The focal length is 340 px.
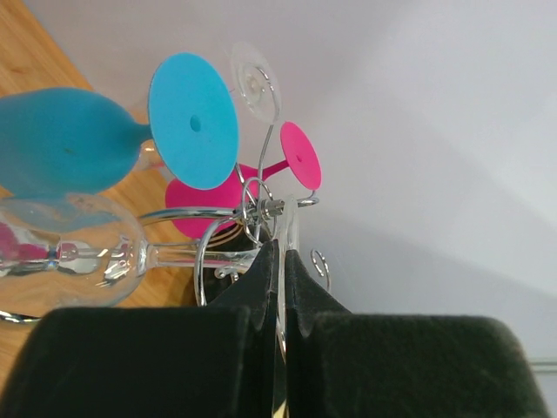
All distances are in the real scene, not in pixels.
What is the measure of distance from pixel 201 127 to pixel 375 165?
16.11 inches

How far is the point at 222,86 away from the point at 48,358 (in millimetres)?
204

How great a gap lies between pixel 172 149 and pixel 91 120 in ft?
0.24

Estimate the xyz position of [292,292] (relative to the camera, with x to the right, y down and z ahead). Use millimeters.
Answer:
(2, 22, 93)

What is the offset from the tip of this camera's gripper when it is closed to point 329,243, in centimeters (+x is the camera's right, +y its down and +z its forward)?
(9.4, 4.6, 55.1)

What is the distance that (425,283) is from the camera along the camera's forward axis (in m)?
0.74

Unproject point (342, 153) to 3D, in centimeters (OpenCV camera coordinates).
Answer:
(9.4, -9.4, 54.9)

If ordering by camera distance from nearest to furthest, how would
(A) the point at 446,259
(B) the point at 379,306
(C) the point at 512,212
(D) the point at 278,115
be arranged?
(D) the point at 278,115
(C) the point at 512,212
(A) the point at 446,259
(B) the point at 379,306

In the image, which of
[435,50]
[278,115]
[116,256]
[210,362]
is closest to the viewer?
[210,362]

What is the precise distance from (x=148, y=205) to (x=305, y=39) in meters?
0.37

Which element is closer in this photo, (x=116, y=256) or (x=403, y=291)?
(x=116, y=256)

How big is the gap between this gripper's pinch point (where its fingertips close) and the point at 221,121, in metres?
0.10

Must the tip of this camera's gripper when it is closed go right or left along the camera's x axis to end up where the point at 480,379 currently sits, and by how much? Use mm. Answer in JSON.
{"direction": "right", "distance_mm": 19}

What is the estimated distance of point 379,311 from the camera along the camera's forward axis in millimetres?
844

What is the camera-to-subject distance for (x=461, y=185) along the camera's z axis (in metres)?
0.55

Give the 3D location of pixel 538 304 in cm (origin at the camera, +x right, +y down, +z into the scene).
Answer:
(54.6, 19.8, 72.0)

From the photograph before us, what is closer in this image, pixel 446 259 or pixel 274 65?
pixel 274 65

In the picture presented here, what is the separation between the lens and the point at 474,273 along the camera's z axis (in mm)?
689

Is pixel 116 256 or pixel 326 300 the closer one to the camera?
pixel 326 300

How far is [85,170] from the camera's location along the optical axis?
20.7cm

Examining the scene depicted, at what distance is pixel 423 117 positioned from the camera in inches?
19.04

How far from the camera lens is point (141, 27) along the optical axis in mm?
460

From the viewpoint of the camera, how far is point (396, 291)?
77.4cm

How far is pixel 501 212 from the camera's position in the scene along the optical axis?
57.2 centimetres

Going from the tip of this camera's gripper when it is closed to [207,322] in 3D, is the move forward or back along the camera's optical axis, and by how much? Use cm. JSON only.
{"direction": "back", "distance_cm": 11.6}

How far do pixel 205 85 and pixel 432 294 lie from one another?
72.9cm

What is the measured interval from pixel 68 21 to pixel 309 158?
40.5cm
